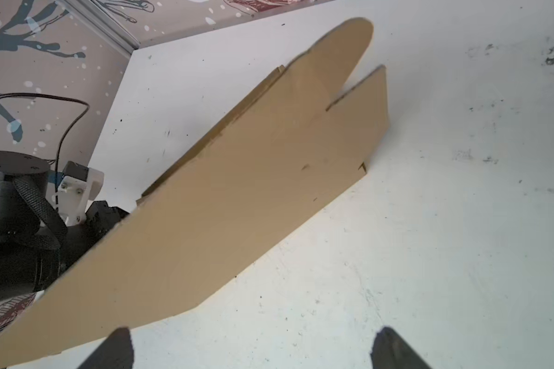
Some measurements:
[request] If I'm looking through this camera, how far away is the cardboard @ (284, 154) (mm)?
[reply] 250 mm
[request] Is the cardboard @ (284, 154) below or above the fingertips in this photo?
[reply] Above
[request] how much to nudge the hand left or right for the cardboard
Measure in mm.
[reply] Right: 24 mm
